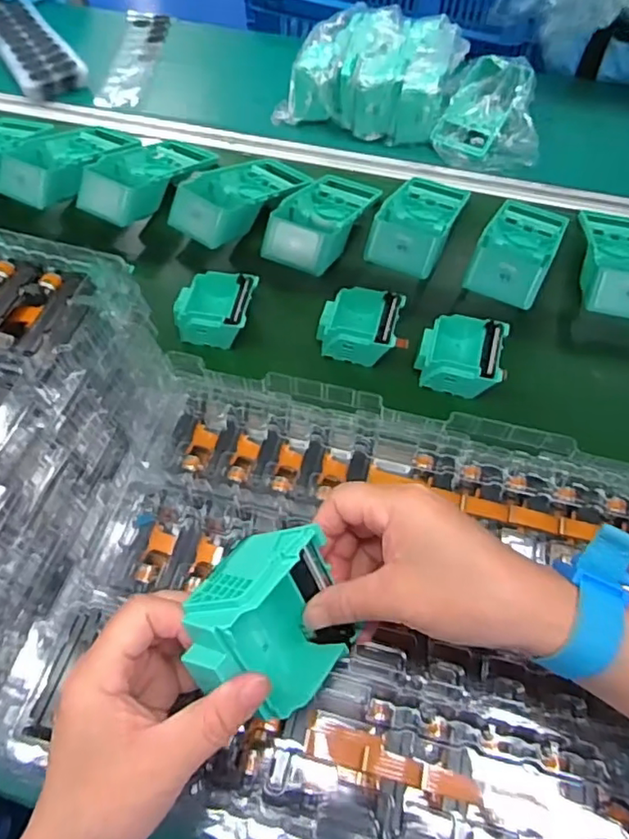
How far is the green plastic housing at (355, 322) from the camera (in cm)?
60.5
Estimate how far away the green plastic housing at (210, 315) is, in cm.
61.8
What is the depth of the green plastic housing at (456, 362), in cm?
58.8
